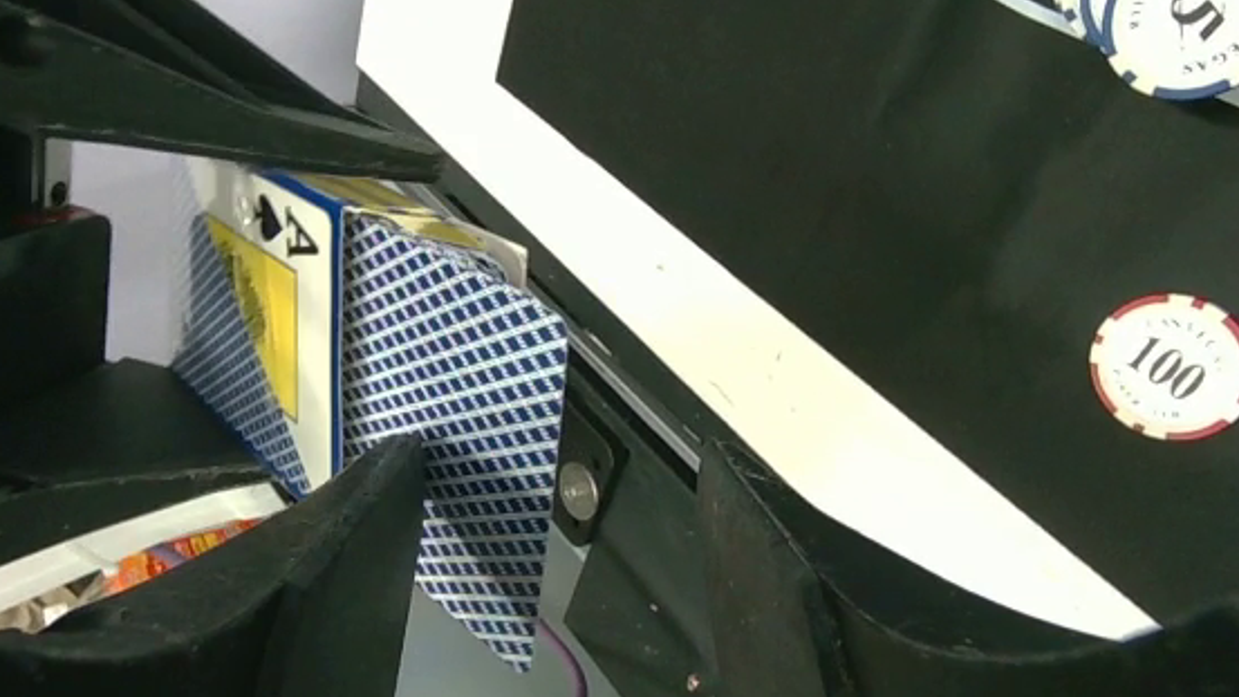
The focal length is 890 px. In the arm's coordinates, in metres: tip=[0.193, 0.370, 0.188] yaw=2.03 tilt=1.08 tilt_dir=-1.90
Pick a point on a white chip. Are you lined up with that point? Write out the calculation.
White chip: pixel (1175, 361)
Spot straight below the gripper: (1061, 342)
Offset right in the image ≈ 0.031 m
Offset up in the image ≈ 0.000 m
Image right, in the arm's axes = (cos(yaw), sin(yaw)) = (cos(2.03), sin(2.03)) = (-0.443, 0.896)
Image up, in the arm's axes = (-sin(yaw), cos(yaw)) = (-0.896, -0.443)
Move = offset right × image right + offset up × image up = 0.031 × (-0.443, 0.896) + 0.000 × (-0.896, -0.443) = (-0.014, 0.028) m
Target = tip + move = (0.193, 0.370) + (-0.014, 0.028) = (0.179, 0.398) m
Length of the move = √((-0.014)² + 0.028²) = 0.031 m
Lined up (within 0.02 m)? 0.031 ≥ 0.02, so no
